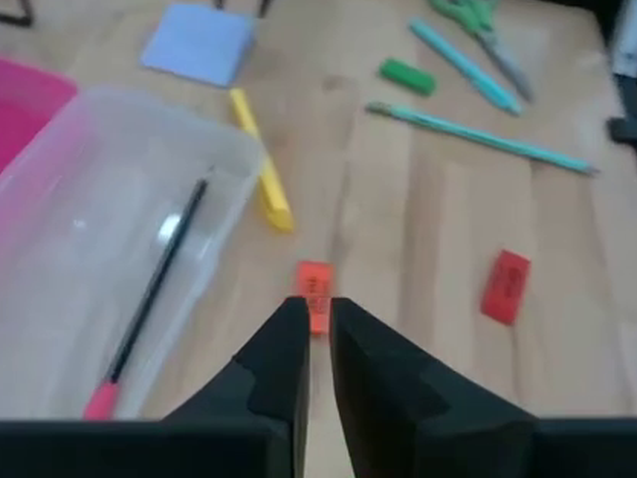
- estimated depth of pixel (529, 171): 0.39 m
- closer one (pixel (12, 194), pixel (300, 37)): Pixel (12, 194)
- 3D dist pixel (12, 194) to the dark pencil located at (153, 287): 0.11 m
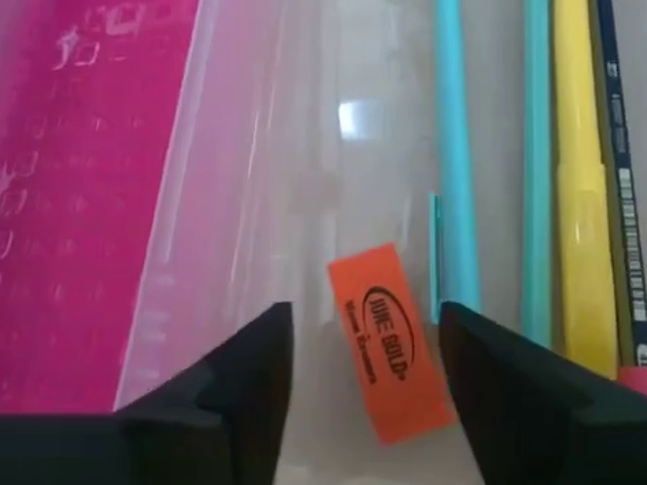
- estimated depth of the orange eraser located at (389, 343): 0.11 m
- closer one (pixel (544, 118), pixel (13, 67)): Pixel (544, 118)
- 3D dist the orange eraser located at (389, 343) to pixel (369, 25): 0.11 m
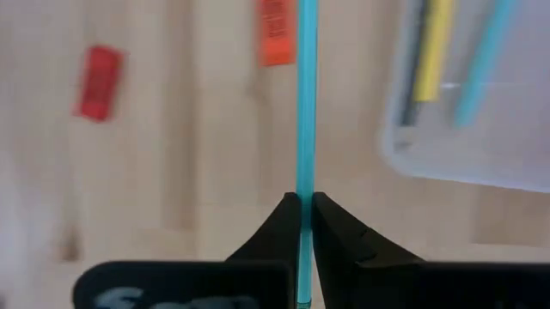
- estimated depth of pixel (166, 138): 0.20 m
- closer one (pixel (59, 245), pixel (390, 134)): Pixel (390, 134)
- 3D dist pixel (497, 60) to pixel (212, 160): 0.19 m
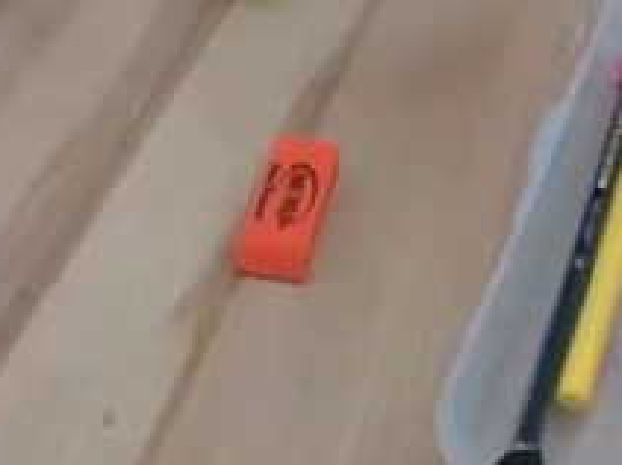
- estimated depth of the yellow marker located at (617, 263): 0.27 m
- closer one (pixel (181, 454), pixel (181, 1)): Pixel (181, 454)
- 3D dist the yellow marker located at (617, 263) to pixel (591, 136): 0.06 m
